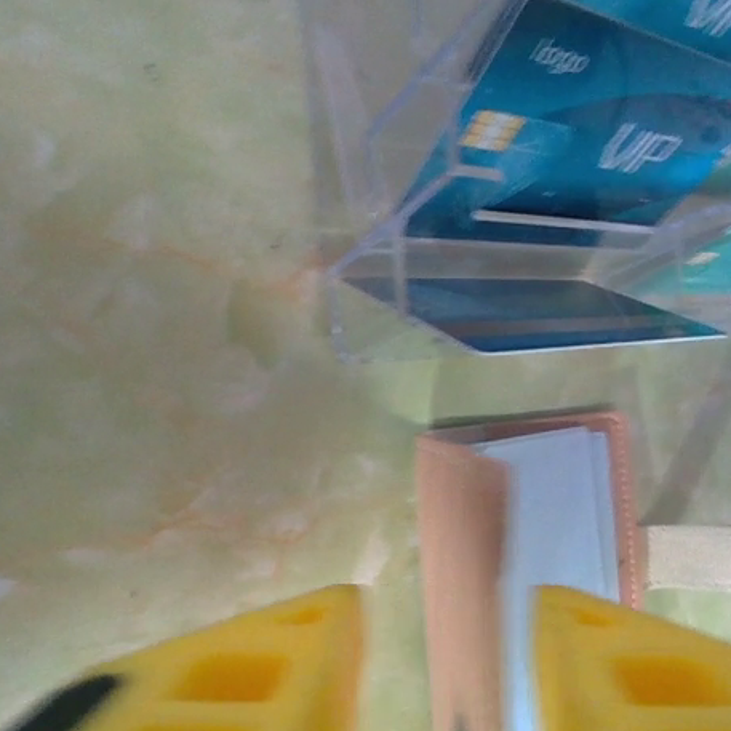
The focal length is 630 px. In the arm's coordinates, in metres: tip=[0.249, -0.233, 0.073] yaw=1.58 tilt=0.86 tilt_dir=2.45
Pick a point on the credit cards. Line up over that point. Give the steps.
Credit cards: pixel (618, 141)
Going straight down, the gripper lands at: (286, 531)
Offset right in the image ~ 0.050 m
Offset up in the image ~ 0.088 m
Image right, in the arm's axes = (cos(yaw), sin(yaw)) = (cos(1.58), sin(1.58)) = (-0.009, 1.000)
Image up, in the arm's axes = (-sin(yaw), cos(yaw)) = (-1.000, -0.009)
Move = offset right * image right + offset up * image up = 0.050 * (-0.009, 1.000) + 0.088 * (-1.000, -0.009) = (-0.088, 0.049) m
New position = tip + move = (0.249, -0.233) + (-0.088, 0.049) = (0.161, -0.184) m
Length of the move = sqrt((-0.088)**2 + 0.049**2) = 0.101 m
Lined up before moving (within 0.02 m)? 0.101 >= 0.02, so no
